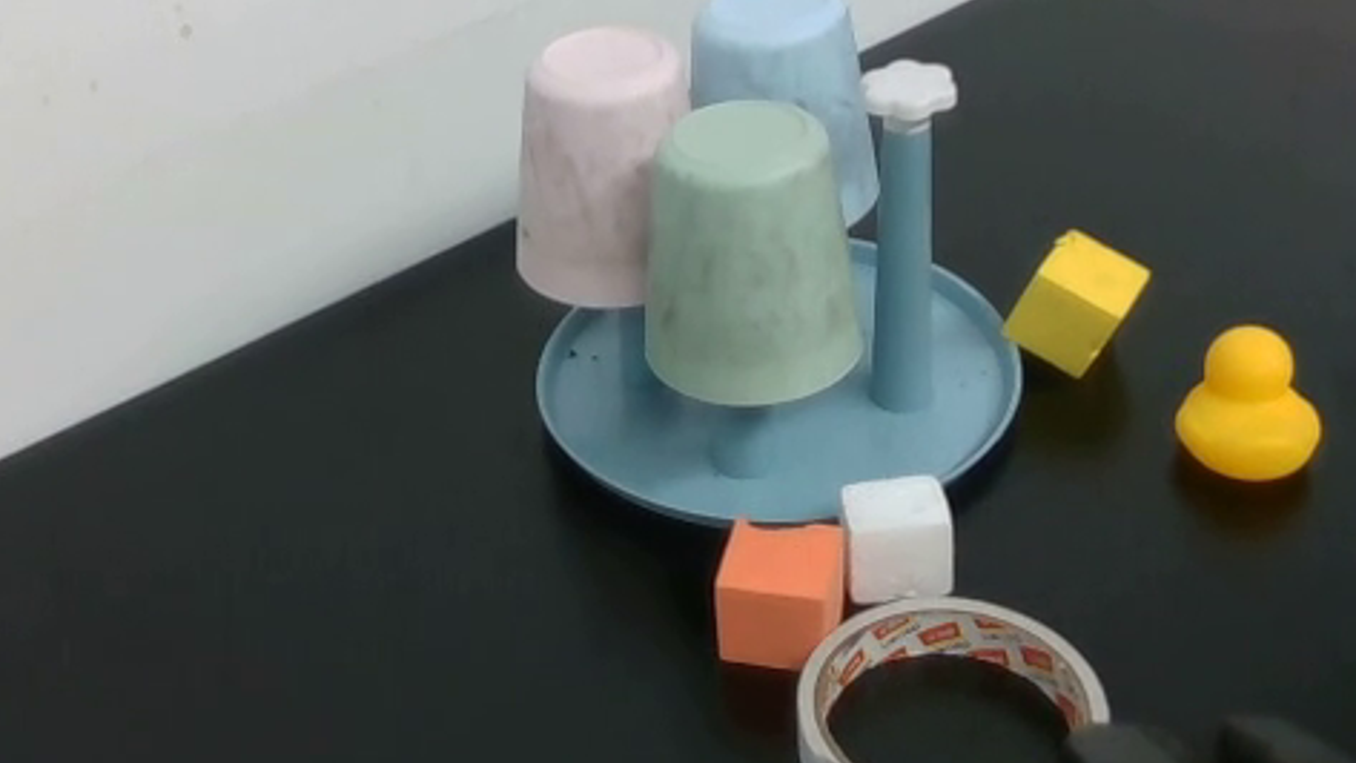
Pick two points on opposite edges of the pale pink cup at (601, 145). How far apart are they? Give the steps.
Physical size ~ 10.8 cm
Endpoints: (585, 306), (613, 27)
Size in the image = sqrt((613 - 585)**2 + (306 - 27)**2) = 280 px
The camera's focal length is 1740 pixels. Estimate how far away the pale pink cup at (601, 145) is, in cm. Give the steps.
Depth = focal length * physical size / size in the image = 1740 * 10.8 / 280 = 67.1 cm
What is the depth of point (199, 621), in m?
0.633
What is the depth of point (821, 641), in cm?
58.9
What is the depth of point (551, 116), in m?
0.653
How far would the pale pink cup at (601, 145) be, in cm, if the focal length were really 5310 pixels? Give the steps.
Depth = focal length * physical size / size in the image = 5310 * 10.8 / 280 = 204.8 cm
